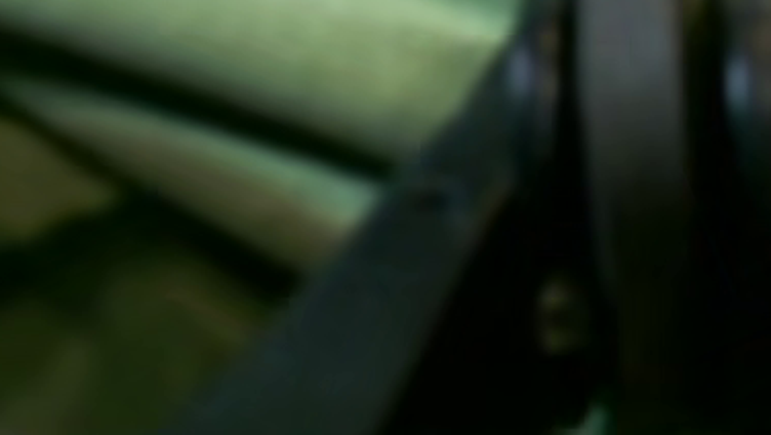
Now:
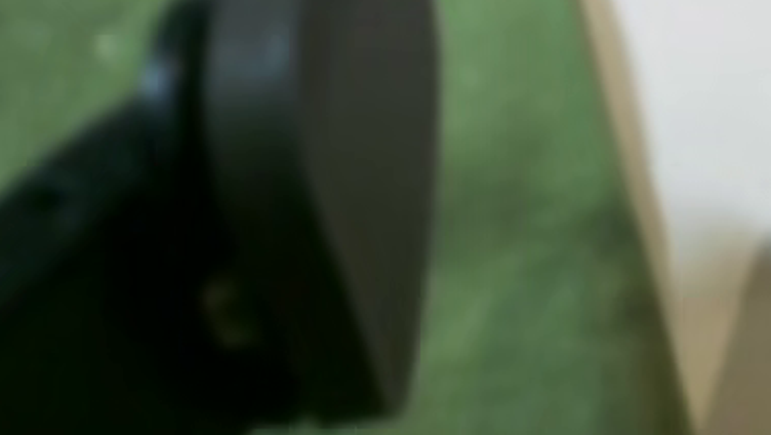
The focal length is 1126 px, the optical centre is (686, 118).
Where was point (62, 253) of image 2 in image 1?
on the gripper
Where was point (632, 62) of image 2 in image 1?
out of view
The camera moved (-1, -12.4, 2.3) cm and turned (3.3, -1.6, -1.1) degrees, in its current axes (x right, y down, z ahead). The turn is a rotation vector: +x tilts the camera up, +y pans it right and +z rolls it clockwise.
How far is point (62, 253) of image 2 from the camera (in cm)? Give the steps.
Match in image 1: it moves with the camera, so can't triangulate
Depth ≈ 7.0 cm
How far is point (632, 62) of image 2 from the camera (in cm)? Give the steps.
Match in image 1: out of view, so can't triangulate
Depth ≈ 15.5 cm
